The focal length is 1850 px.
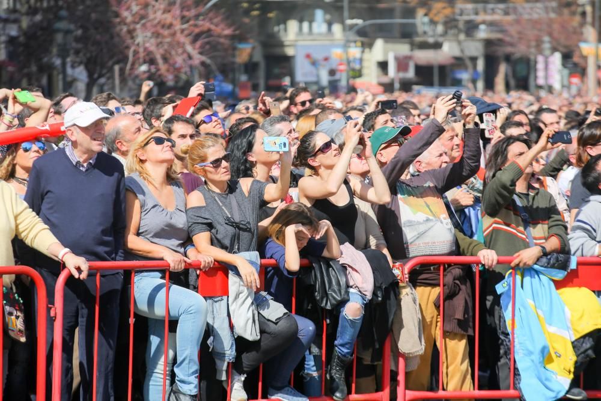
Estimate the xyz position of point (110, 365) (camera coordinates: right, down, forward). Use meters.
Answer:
(-1.10, 0.96, 10.71)

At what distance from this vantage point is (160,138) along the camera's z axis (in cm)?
1145

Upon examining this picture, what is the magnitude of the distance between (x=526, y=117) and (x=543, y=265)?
7856 millimetres

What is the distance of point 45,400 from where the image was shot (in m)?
10.7

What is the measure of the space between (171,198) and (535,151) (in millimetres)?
2370

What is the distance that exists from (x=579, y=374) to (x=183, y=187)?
118 inches

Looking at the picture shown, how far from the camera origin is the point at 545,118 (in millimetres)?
22031

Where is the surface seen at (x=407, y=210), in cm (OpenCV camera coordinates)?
(71, 6, 1224)

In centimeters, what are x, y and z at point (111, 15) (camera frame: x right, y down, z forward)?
(-672, -655, 6556)

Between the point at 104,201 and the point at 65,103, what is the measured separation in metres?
7.53

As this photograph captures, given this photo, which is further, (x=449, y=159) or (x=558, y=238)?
(x=449, y=159)

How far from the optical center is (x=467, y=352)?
1223 centimetres

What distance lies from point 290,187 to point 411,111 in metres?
7.34

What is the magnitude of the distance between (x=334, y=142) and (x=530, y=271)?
1.60m

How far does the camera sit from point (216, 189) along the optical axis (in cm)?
1153

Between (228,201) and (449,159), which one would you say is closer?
(228,201)

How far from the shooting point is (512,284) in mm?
11906

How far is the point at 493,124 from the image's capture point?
1380 centimetres

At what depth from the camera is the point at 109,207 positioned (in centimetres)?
1062

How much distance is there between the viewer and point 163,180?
11.5m
